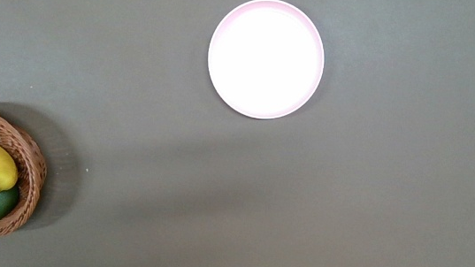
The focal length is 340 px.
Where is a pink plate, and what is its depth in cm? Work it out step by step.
Location: (266, 54)
Edges: (208, 59), (323, 59)
Size in the image = 323 - 208 = 115 px
Real size ≈ 19.6 cm
Depth = focal length · real size / size in the image = 340 · 19.6 / 115 = 57.9 cm
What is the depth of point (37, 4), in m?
0.587
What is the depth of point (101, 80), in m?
0.613
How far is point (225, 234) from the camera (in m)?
0.676
